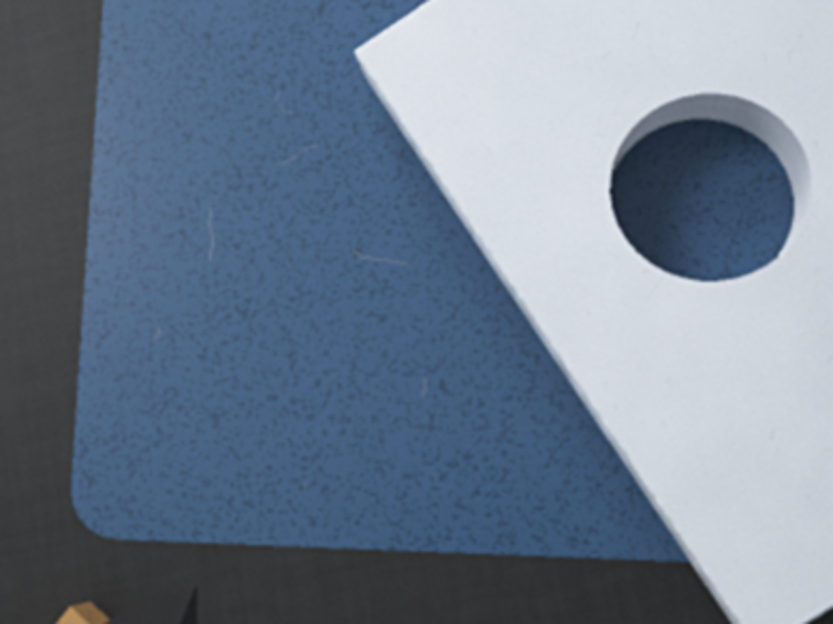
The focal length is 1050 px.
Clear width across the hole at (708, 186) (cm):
4 cm
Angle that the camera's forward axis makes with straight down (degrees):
12 degrees
